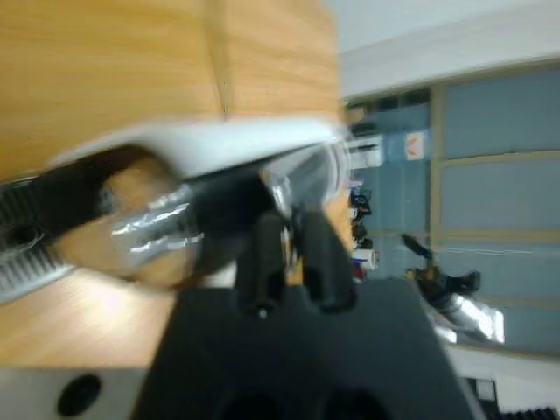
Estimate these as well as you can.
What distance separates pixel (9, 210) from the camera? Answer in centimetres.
Roughly 19.0cm.
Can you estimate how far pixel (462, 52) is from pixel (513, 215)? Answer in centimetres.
roughly 158.7cm
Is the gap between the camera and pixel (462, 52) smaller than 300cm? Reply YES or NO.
YES
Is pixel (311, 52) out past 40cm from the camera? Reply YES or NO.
YES
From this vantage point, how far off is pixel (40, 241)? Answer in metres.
Roughly 0.208m.
